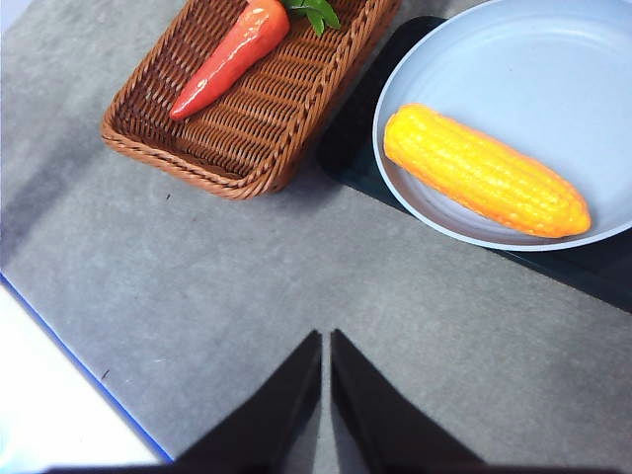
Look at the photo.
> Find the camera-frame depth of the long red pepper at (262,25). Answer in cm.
~37.8cm.
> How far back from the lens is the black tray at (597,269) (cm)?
~25.4cm.
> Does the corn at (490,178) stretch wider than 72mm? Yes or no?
No.
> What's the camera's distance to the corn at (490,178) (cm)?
~25.4cm.
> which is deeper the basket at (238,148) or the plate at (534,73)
The basket.
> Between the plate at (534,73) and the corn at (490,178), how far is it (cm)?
~11.4cm.
